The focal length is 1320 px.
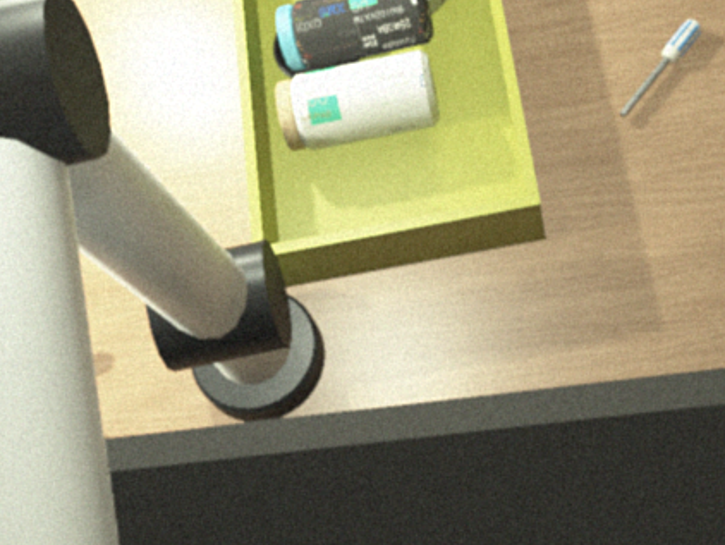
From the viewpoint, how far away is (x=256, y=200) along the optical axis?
3.962ft

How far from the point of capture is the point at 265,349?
108.6 centimetres

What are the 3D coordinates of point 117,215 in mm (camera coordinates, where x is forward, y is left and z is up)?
(799, 148, 34)

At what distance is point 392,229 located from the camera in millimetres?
1169

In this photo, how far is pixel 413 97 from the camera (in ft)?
4.025

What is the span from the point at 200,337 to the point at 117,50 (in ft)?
1.519

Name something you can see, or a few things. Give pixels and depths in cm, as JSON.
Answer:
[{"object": "screwdriver", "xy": [669, 57], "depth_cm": 125.3}, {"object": "jar", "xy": [358, 102], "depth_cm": 123.2}]

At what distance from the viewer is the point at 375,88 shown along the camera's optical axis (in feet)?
4.036

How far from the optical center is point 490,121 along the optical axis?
4.186ft

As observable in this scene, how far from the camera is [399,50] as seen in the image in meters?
1.329

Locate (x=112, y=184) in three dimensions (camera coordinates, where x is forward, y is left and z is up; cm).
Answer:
(77.3, 14.6, 5.1)

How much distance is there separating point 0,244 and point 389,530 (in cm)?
39.5

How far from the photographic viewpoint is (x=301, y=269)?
1217 mm

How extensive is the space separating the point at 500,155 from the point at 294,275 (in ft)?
0.750

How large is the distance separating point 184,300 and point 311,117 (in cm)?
33.4
